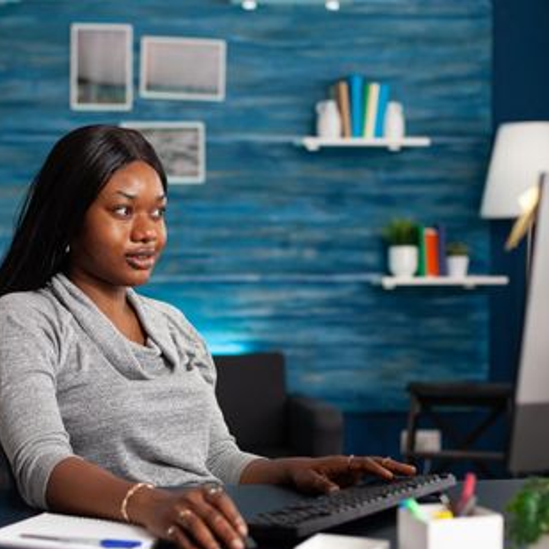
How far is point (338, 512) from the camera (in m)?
1.430
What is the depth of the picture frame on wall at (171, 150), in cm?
493.4
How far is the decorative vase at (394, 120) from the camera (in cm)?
484.8
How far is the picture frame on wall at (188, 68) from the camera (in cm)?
491.8
